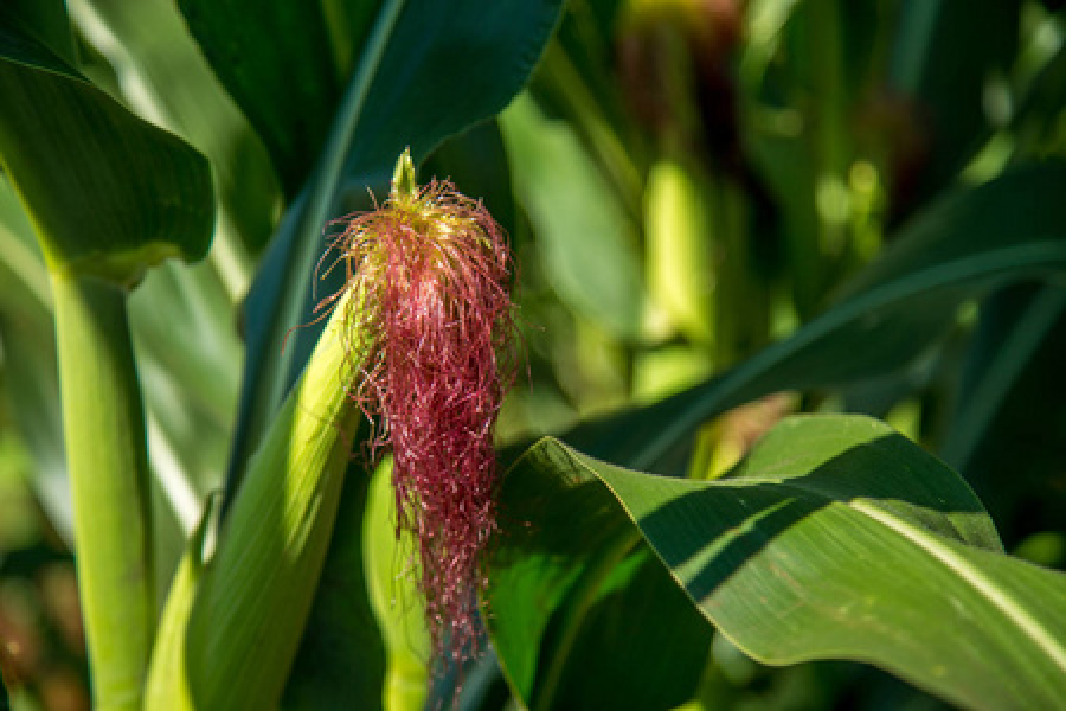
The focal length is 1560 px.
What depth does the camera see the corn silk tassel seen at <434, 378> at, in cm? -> about 48.9 centimetres
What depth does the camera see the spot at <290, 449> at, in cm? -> about 48.5 centimetres
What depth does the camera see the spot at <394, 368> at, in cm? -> about 47.8 centimetres
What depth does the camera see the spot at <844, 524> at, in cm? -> about 44.8 centimetres
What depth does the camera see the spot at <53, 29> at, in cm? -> about 51.8 centimetres
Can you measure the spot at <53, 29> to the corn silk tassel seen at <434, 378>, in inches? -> about 6.9 inches
